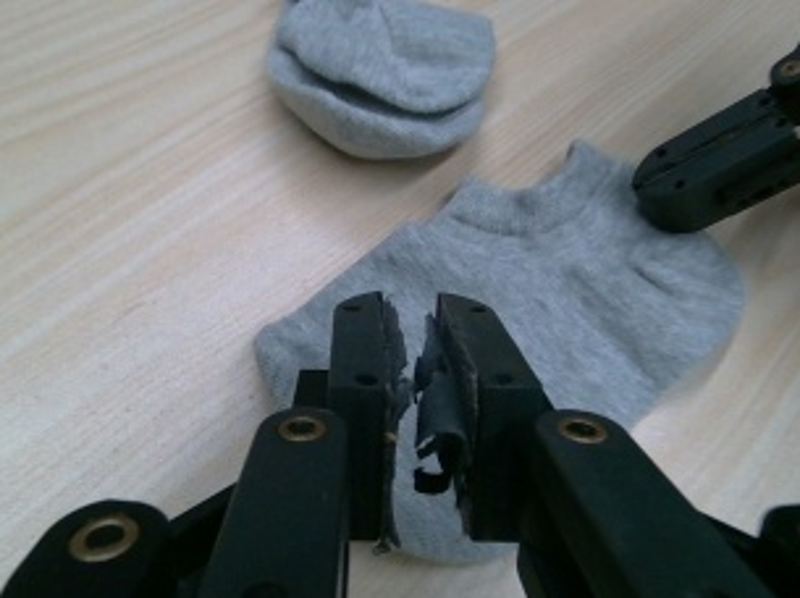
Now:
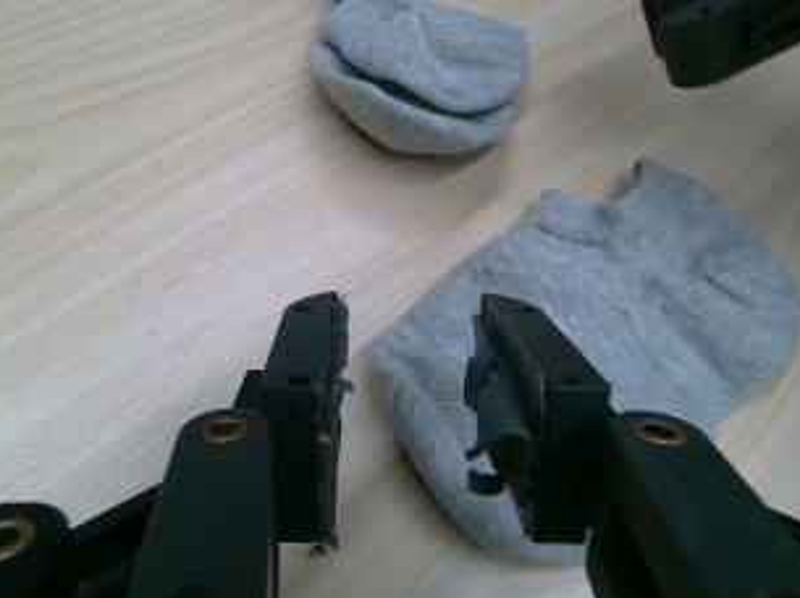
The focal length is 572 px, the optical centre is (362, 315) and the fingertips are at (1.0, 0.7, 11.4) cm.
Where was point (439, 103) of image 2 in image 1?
[401, 104]
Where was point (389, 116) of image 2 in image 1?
[345, 124]
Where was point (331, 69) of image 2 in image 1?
[286, 77]
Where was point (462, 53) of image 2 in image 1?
[426, 49]
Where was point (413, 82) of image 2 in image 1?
[373, 84]
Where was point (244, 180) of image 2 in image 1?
[201, 197]
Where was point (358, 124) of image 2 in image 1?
[317, 132]
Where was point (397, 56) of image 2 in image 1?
[355, 58]
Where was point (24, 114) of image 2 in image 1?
out of view
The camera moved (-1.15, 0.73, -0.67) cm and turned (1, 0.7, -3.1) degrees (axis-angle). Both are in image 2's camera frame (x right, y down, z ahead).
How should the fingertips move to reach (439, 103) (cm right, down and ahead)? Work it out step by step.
In image 1: (401, 104)
Lens distortion: small
Corrected for the turn = (401, 104) rotated by (-1, -0.7, 3.1) degrees = (405, 118)
Parallax in x = 405 - 439 = -34 px
Pixels from centre = 405 - 362 = 43 px
Depth = (focal length * move right - pixels from centre * move ahead) / parallax = (572 * (-1.15) - 43 * (-0.67)) / (-34) = (-657.8 - (-28.81)) / (-34) = -628.99 / (-34) = 18.5 cm
Right of the camera = (x - centre x) * depth / focal length = (439 - 362) * 18.5 / 572 = 2.5 cm
Down from the camera = (y - centre y) * depth / focal length = (103 - 315) * 18.5 / 572 = -6.9 cm
Offset = (right, down, depth) - fingertips = (2.5, -6.9, 18.5) - (1.0, 0.7, 11.4) = (1.5, -7.6, 7.1) cm
Between the fingers? no
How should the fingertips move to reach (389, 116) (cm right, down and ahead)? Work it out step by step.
In image 1: (345, 124)
Lens distortion: small
Corrected for the turn = (345, 124) rotated by (-1, -0.7, 3.1) degrees = (348, 134)
Parallax in x = 348 - 389 = -41 px
Pixels from centre = 348 - 362 = -14 px
Depth = (focal length * move right - pixels from centre * move ahead) / parallax = (572 * (-1.15) - (-14) * (-0.67)) / (-41) = (-657.8 - 9.38) / (-41) = -667.18 / (-41) = 16.3 cm
Right of the camera = (x - centre x) * depth / focal length = (389 - 362) * 16.3 / 572 = 0.8 cm
Down from the camera = (y - centre y) * depth / focal length = (116 - 315) * 16.3 / 572 = -5.7 cm
Offset = (right, down, depth) - fingertips = (0.8, -5.7, 16.3) - (1.0, 0.7, 11.4) = (-0.2, -6.4, 4.9) cm
Between the fingers? no
